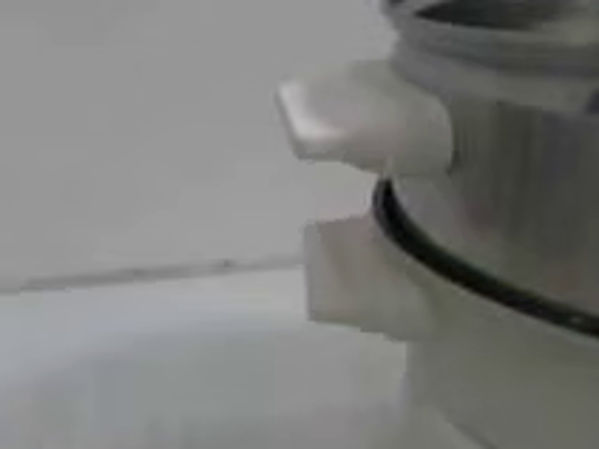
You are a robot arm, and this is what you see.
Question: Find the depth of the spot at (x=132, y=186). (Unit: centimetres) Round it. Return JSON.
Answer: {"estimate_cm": 66}

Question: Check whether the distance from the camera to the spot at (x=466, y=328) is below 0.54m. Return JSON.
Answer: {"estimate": true}

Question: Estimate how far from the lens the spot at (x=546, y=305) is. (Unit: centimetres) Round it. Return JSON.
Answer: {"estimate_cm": 27}

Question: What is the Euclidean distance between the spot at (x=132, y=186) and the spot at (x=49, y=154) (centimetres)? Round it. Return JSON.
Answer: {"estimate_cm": 6}

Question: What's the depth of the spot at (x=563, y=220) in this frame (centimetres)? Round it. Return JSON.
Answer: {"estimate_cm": 26}

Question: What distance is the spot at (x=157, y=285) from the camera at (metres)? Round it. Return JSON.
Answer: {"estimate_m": 0.66}

